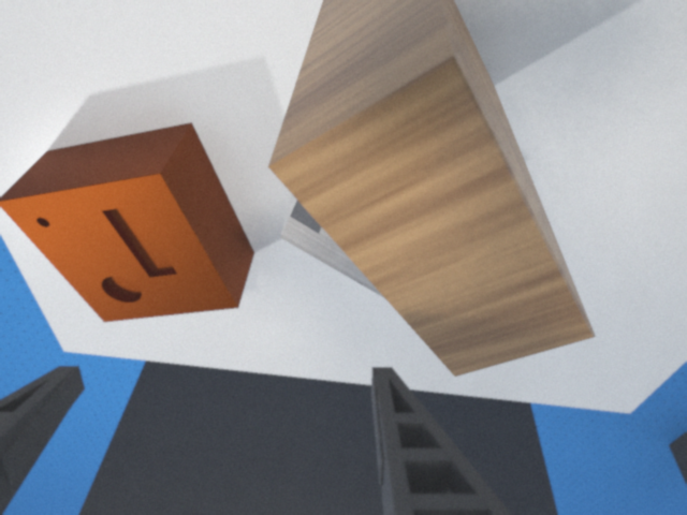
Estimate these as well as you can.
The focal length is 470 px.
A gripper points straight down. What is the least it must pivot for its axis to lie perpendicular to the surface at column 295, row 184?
0 degrees
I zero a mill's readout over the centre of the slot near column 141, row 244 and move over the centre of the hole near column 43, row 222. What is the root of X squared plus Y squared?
68 millimeters
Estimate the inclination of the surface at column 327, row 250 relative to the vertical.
24 degrees
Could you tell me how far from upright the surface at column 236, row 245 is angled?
0 degrees
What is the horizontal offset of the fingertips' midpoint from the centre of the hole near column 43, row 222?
226 millimeters
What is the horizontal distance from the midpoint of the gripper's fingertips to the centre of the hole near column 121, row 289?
242 millimeters
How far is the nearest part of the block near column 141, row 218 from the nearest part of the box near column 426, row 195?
142 millimeters
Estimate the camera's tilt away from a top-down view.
44 degrees
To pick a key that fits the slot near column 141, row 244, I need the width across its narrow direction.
24 millimeters
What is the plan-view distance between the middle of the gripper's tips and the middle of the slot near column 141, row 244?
183 millimeters
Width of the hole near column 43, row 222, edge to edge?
9 millimeters
